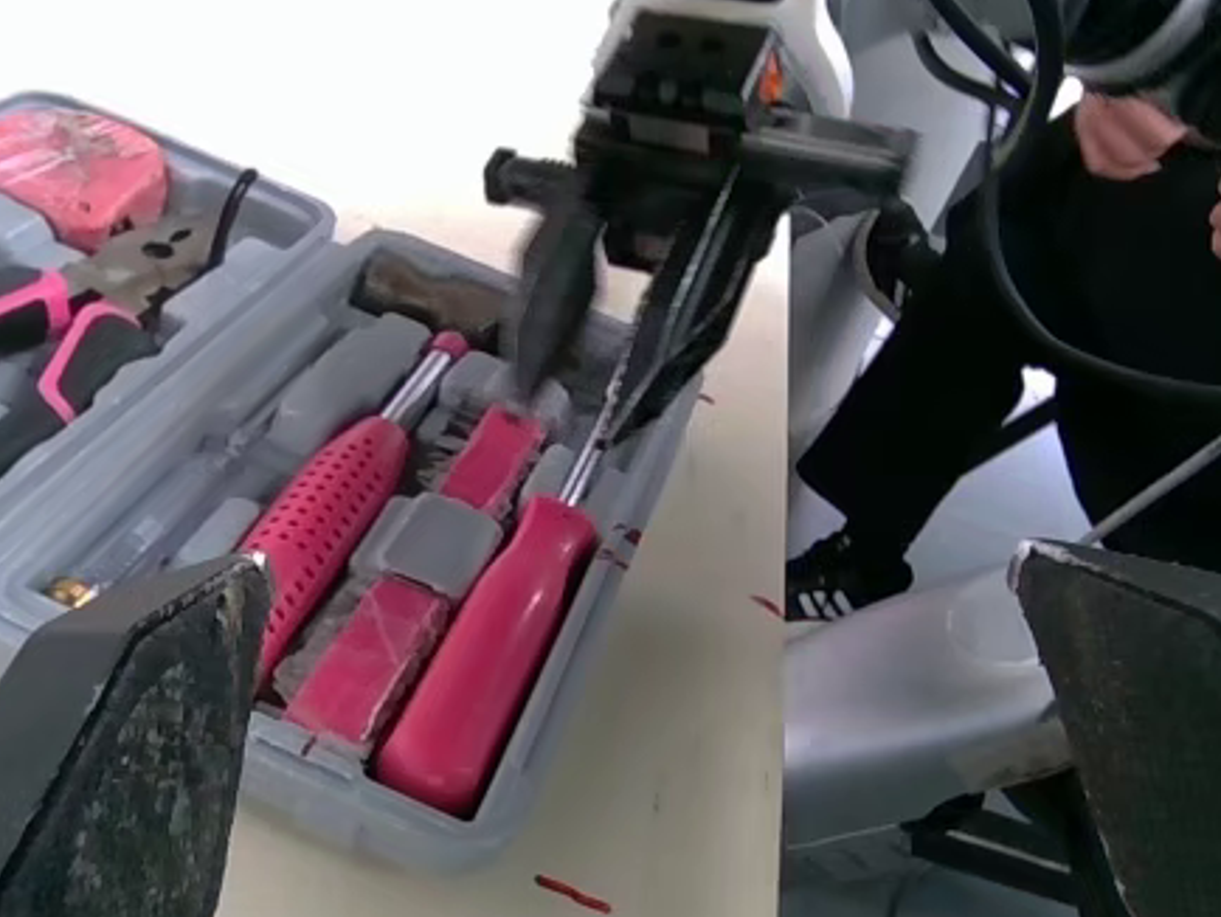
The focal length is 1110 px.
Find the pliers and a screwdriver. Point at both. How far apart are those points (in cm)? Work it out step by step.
Pliers: pixel (99, 305), depth ≈ 28.1 cm
Screwdriver: pixel (310, 530), depth ≈ 24.3 cm
Offset across the image ≈ 8.3 cm
Depth offset = 28.1 - 24.3 = 3.8 cm
Total distance = sqrt(offset across the image^2 + depth offset^2) = sqrt(8.3^2 + 3.8^2) = 9.1 cm
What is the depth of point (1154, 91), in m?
0.334
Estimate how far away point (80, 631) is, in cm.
7.5
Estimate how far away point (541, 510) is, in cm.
26.4
